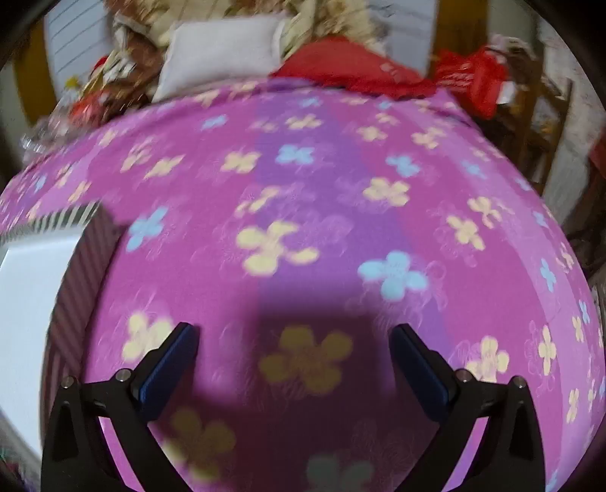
> Judging by depth only, is the point at (246,144) nearer to the viewer than the point at (347,117)? Write 1 for yes and 0 for no.
1
> I'd like the distance from the camera to the point at (335,235). Report lengths in centimetres. Tell me briefly.
Roughly 14.6 cm from the viewpoint.
> I need to know which is nearer the camera, the point at (139,260) or the point at (132,221). Answer in a sentence.
The point at (139,260) is nearer the lens.
> How much extra distance from the camera does the point at (225,216) have compared with the point at (183,314), in centimetres? Answer in a sentence.
The point at (225,216) is 4.2 cm farther back.
> Can you measure the point at (132,221) to the point at (139,260), in centimetres? Answer in a sentence.
My estimate is 4.7 cm.
> Say how far the point at (347,117) is from the point at (183,314). Report lengths in centimetres. Tell me briefly.
Somewhere around 30.3 cm.
> In three-dimensional space, how far apart are the point at (246,144) and the point at (335,235), in centimetres? Tell me briefly.
About 14.9 cm apart.
